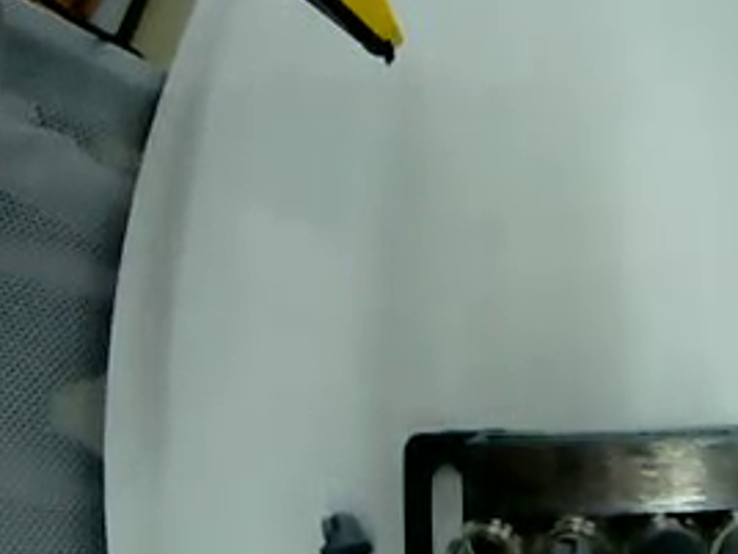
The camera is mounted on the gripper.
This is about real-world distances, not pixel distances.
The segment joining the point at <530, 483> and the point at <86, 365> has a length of 24.7 centimetres.
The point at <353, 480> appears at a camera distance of 20.7 centimetres.
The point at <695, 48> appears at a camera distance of 20.2 centimetres.
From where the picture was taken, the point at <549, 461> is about 14.2 centimetres away.
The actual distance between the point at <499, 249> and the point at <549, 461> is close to 8.9 centimetres.
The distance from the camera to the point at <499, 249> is 20.9 centimetres.
